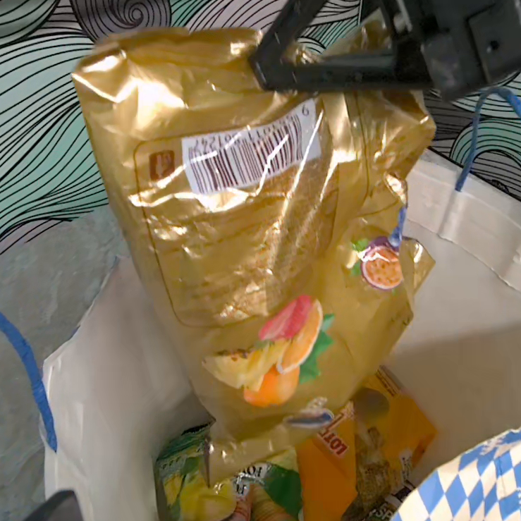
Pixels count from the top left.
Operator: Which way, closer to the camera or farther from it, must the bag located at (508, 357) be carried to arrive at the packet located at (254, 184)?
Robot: Closer.
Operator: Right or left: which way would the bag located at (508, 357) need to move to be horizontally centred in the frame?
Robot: Left.
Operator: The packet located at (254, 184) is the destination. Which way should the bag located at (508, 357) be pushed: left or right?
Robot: Left.
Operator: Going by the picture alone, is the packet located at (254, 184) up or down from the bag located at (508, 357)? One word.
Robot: Up.
